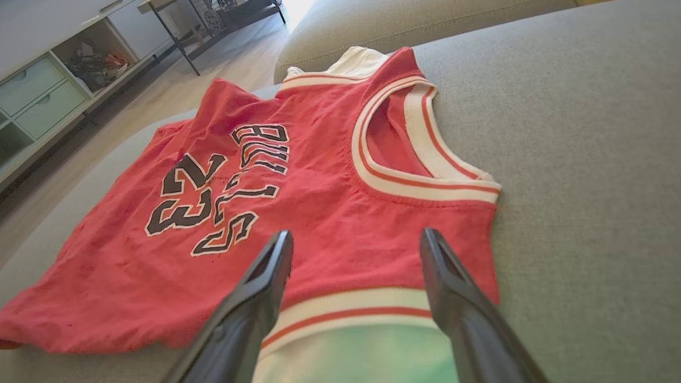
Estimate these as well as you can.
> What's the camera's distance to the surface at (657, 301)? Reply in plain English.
Roughly 12.9 centimeters.
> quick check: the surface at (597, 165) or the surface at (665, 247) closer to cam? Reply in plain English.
the surface at (665, 247)
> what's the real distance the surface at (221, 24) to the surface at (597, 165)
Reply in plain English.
Approximately 288.4 centimeters.
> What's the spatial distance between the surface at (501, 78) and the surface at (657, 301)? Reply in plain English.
Straight line: 19.4 centimeters.
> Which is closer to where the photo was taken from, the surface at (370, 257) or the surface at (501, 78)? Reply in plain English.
The surface at (370, 257) is nearer.
